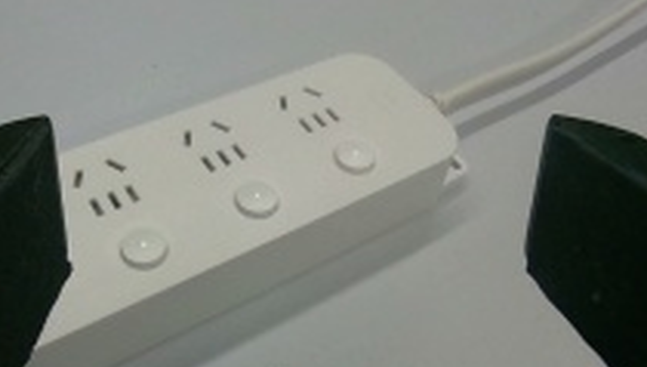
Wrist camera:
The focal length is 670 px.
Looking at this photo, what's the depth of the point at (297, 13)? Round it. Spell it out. fourteen inches
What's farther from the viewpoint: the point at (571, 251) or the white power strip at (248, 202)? the white power strip at (248, 202)
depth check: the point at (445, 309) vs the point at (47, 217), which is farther the point at (445, 309)
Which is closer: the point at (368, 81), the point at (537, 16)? the point at (368, 81)
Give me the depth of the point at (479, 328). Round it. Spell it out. ten inches
